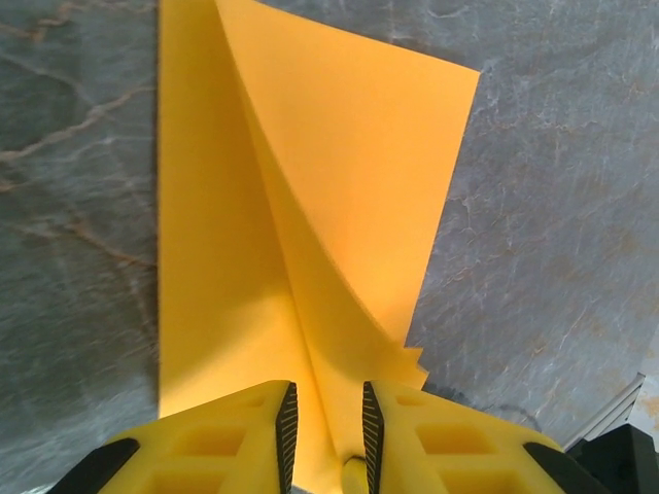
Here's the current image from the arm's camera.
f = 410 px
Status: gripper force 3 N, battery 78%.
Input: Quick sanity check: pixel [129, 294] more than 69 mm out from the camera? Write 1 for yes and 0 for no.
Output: 1
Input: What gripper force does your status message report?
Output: 3 N.
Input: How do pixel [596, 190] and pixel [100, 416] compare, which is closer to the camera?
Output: Pixel [100, 416]
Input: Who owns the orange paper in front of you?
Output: Can't tell from the photo.
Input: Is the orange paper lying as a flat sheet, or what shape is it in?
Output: It is folded, with a long crease and angled, wing-like flaps.
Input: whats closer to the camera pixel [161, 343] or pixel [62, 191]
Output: Pixel [62, 191]
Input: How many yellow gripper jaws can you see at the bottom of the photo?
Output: There are two yellow gripper jaws.
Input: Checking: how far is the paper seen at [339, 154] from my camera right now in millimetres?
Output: Roughly 109 mm
